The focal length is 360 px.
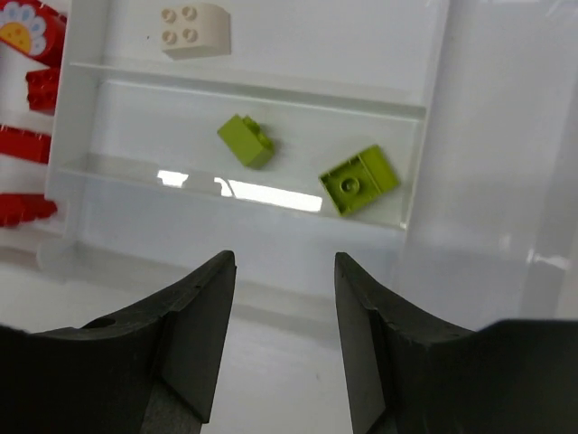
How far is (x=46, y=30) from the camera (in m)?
0.27

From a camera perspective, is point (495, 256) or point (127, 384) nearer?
point (127, 384)

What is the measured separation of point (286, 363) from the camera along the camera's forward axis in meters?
0.28

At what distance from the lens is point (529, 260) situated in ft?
0.80

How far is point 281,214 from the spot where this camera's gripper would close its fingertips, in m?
0.12

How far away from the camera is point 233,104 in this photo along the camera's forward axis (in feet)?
0.90

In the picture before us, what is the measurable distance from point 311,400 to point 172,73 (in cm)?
27.1

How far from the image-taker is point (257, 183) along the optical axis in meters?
0.27

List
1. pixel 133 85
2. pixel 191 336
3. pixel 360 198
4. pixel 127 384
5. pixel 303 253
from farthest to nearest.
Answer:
pixel 133 85, pixel 303 253, pixel 360 198, pixel 191 336, pixel 127 384

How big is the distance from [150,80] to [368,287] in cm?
25.9

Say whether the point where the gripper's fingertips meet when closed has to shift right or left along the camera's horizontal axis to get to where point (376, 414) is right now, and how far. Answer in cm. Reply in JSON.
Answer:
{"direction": "right", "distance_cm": 2.3}

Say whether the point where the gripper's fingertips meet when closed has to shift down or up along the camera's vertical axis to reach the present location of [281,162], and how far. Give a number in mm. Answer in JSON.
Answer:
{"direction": "up", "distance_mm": 58}

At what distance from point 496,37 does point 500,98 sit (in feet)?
0.14

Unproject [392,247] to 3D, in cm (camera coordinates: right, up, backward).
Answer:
(6.9, -2.4, -25.6)

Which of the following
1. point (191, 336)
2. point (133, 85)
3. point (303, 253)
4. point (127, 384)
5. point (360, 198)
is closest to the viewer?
point (127, 384)

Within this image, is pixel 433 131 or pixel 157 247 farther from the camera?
pixel 157 247

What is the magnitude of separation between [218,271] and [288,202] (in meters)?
0.15

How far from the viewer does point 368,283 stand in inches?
4.16

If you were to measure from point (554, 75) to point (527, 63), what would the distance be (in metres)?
0.02

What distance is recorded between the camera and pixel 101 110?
293 mm

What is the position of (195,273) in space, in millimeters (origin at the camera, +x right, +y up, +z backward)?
(-32, -19, -113)

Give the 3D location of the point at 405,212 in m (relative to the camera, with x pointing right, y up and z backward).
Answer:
(0.078, 0.002, -0.254)

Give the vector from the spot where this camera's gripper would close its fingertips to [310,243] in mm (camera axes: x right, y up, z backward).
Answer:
(16, -3, -117)

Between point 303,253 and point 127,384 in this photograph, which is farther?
point 303,253

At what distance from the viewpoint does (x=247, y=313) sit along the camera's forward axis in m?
0.28

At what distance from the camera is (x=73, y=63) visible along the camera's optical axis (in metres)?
0.26

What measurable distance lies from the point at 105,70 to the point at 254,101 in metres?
0.12
